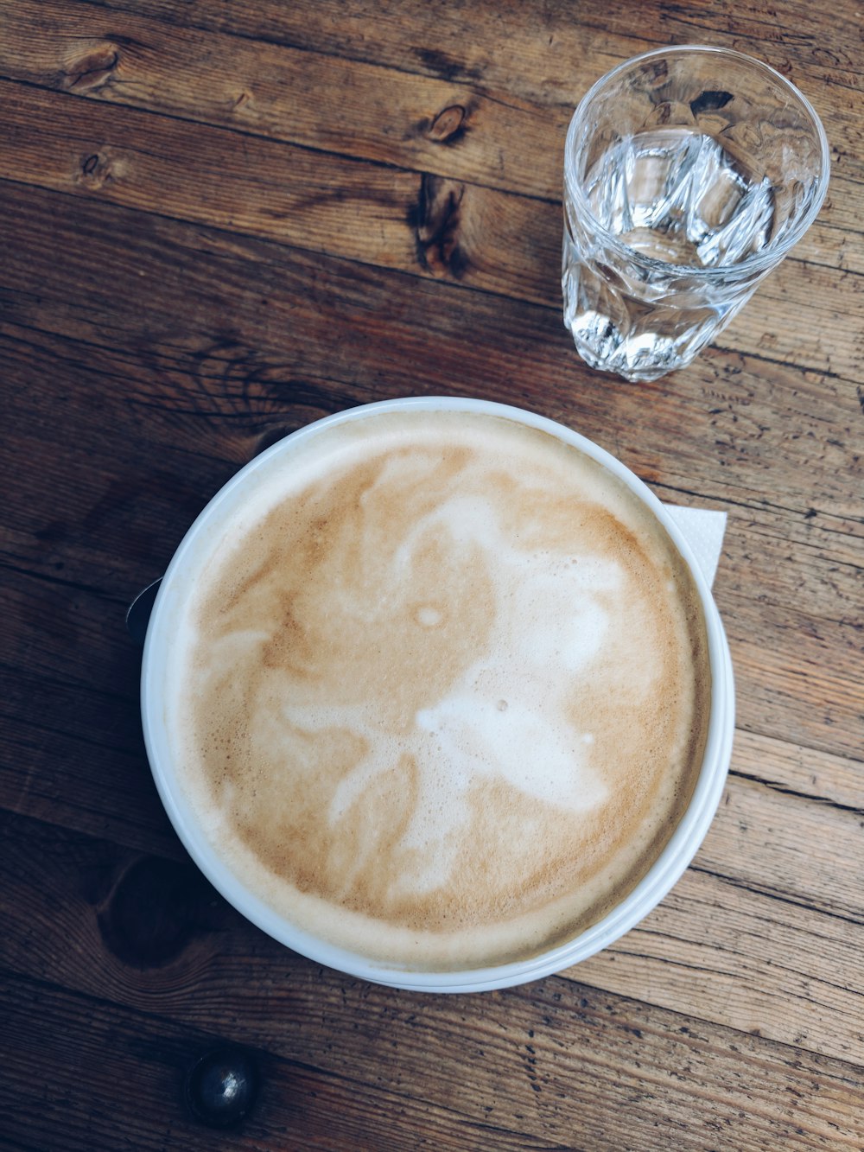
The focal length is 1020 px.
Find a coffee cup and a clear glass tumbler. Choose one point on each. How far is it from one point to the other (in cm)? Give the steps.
Coffee cup: pixel (437, 697), depth ~ 20.6 cm
Clear glass tumbler: pixel (681, 200), depth ~ 24.5 cm
Gap across the image ~ 12.8 cm
Depth gap = 24.5 - 20.6 = 3.9 cm
Total distance = sqrt(gap across the image**2 + depth gap**2) = sqrt(12.8**2 + 3.9**2) = 13.4 cm
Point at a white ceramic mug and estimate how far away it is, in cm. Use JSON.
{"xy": [317, 946], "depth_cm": 20.0}
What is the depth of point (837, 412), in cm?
25.1
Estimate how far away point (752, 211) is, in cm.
23.9
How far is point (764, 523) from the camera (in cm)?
24.8
